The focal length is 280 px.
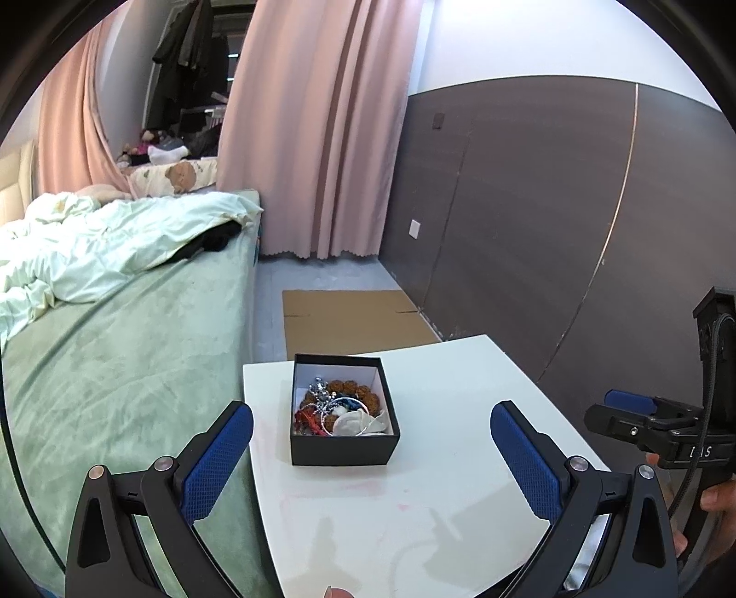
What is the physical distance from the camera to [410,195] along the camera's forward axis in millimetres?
1458

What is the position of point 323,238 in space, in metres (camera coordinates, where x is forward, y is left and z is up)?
(1.632, 0.279, 0.484)

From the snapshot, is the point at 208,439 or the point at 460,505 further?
the point at 460,505

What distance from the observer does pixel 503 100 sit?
0.732 meters

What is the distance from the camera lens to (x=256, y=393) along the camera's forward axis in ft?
1.064

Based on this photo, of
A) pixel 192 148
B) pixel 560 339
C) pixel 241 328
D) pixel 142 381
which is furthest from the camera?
pixel 192 148

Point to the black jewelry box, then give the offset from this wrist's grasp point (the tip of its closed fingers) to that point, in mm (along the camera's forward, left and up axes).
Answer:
[344, 443], offset (111, 24, -78)

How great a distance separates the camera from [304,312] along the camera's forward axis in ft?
4.191

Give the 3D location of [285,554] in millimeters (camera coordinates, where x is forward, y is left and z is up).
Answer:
(175, 73, -203)

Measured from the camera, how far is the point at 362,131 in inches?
52.77

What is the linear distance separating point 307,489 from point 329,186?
1.528 meters

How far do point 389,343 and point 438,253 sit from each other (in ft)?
1.560

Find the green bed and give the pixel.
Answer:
[123,368]

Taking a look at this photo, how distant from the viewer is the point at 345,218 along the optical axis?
163.3cm

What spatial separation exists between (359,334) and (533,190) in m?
0.881

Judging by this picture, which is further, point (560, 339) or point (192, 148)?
point (192, 148)

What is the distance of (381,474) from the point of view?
26.7cm

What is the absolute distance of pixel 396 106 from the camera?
1312 millimetres

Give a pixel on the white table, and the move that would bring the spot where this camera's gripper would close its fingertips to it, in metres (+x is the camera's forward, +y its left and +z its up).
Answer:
(441, 497), offset (0.119, -0.075, -0.152)

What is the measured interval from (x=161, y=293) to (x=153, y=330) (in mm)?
133
